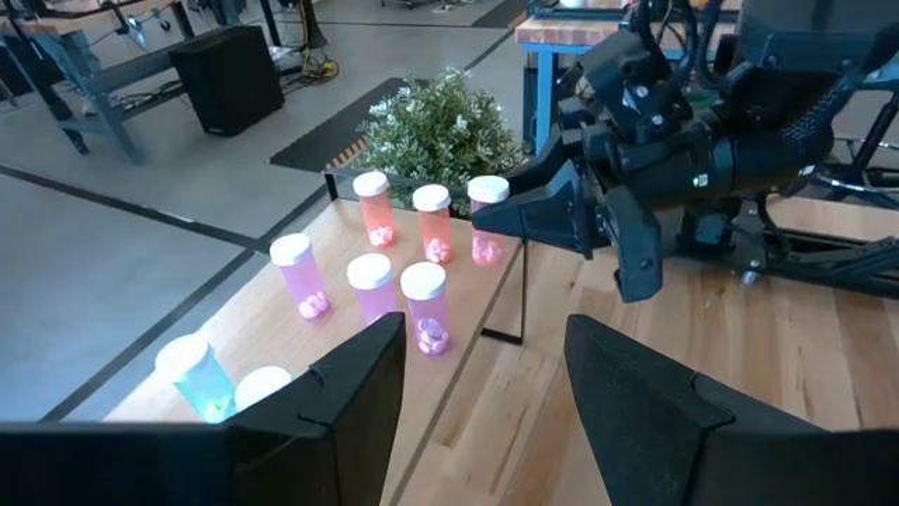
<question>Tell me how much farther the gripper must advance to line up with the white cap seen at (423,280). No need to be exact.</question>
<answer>15 centimetres</answer>
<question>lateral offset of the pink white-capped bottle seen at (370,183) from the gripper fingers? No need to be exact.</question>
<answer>8 centimetres to the left</answer>
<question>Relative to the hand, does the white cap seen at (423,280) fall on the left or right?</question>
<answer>left</answer>
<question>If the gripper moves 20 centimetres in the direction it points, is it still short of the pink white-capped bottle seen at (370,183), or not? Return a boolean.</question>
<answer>true</answer>
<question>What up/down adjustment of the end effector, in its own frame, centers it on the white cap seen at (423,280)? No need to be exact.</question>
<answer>5 centimetres down</answer>
